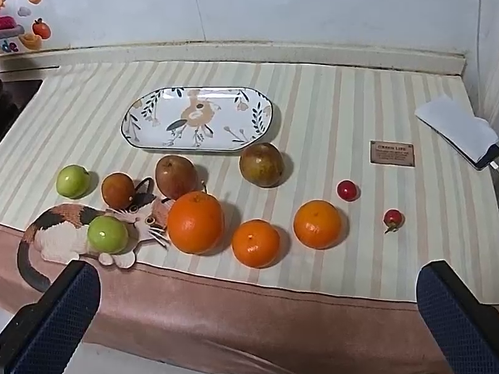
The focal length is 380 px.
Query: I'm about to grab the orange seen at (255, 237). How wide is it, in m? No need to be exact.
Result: 0.06 m
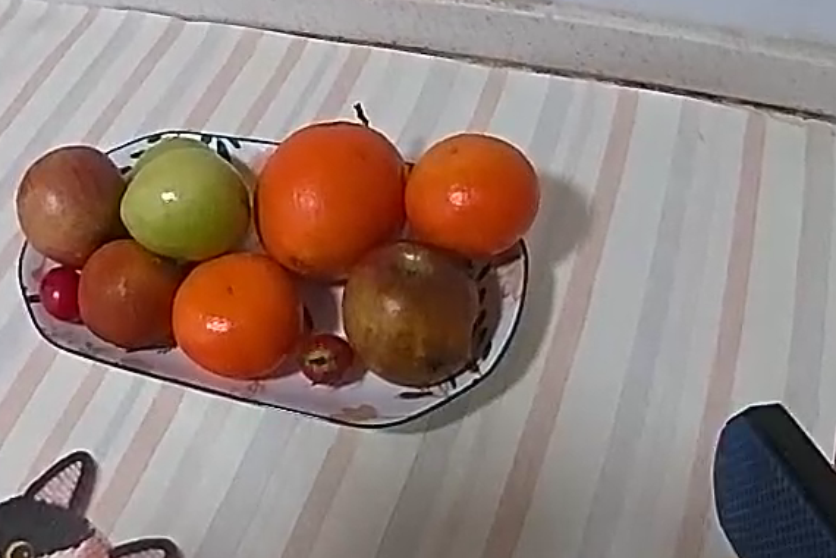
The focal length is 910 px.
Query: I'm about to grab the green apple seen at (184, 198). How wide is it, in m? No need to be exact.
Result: 0.06 m
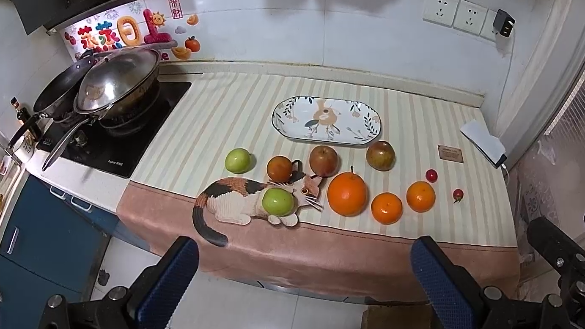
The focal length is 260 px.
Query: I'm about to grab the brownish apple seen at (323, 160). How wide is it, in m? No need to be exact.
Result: 0.06 m
